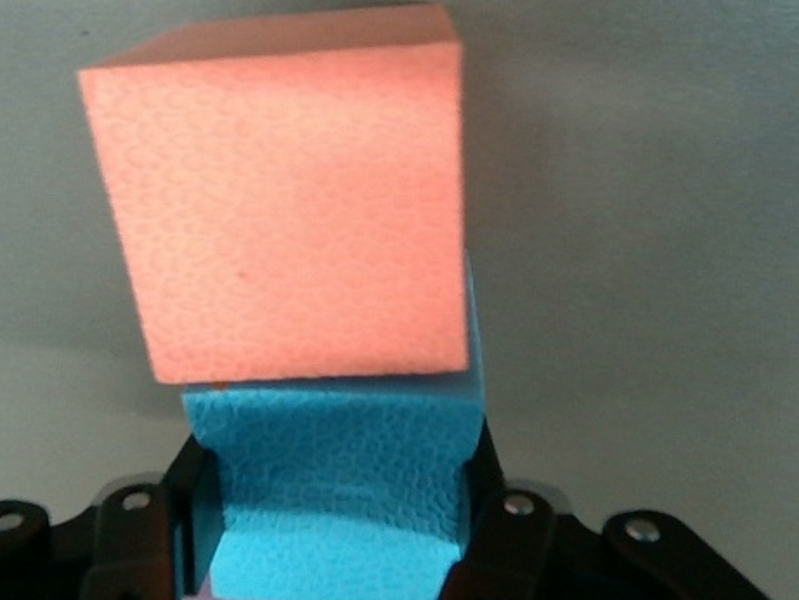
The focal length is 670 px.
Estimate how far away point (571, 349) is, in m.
0.194
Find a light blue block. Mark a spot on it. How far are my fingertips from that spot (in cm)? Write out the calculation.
Where the fingertips would meet: pixel (344, 464), depth: about 16.4 cm
Light blue block: pixel (333, 503), depth: about 13.7 cm
Forward = object depth - fingertip depth = 13.7 - 16.4 = -2.7 cm
Right of the fingertips: about -0.1 cm
Down from the fingertips: about -0.2 cm
Straight-line distance = sqrt(forward^2 + right^2 + down^2) = sqrt((-2.7)^2 + (-0.1)^2 + (-0.2)^2) = 2.7 cm
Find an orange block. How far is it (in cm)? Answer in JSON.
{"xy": [281, 212], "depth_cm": 11.1}
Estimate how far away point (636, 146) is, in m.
0.170
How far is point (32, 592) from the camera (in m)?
0.103
